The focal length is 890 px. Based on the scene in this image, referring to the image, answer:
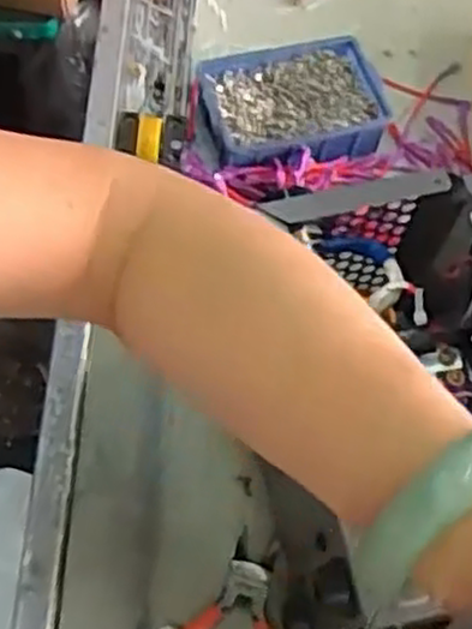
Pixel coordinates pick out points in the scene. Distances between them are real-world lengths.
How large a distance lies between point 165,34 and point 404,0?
0.849ft

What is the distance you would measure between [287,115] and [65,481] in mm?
368

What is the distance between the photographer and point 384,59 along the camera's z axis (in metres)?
0.834

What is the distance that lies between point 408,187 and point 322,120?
286mm

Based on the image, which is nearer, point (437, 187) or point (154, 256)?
point (154, 256)

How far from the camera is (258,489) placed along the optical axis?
1.783 feet

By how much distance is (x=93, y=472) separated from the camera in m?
0.542

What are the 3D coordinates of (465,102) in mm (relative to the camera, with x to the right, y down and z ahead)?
(210, -195, 810)

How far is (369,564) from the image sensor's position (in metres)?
0.257

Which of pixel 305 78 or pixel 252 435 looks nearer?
pixel 252 435

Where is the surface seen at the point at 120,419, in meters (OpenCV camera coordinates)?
(-0.072, 0.066, 0.560)

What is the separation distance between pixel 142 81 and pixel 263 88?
0.343 feet

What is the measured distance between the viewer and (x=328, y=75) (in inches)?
29.69

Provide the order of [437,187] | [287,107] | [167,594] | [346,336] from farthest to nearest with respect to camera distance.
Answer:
[287,107] > [167,594] > [437,187] > [346,336]

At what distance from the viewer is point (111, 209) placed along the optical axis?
31.9 centimetres

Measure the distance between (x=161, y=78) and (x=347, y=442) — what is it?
20.99 inches

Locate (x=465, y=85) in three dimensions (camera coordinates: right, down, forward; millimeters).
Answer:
(212, -211, 814)

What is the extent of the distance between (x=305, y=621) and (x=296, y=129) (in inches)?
15.90

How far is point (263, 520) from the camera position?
53.6 cm

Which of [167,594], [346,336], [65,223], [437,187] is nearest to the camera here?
[346,336]

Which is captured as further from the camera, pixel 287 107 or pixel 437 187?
pixel 287 107

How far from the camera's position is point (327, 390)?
28.7 cm

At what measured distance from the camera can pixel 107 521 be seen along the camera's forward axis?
0.531m
